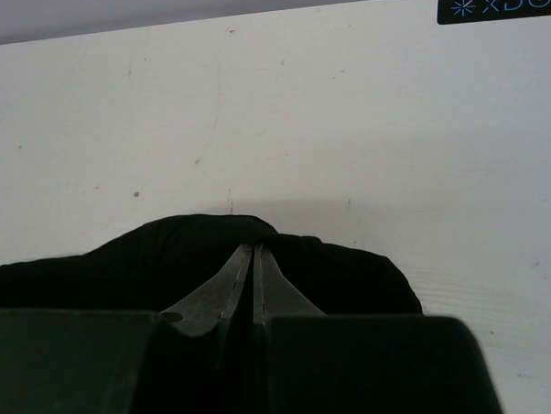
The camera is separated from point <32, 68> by 49.1 centimeters.
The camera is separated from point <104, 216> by 37.2 centimeters.
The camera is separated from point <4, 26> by 50.7 centimeters.
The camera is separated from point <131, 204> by 36.6 centimeters.
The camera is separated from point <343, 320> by 3.3 centimeters.
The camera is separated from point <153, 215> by 35.3 centimeters.
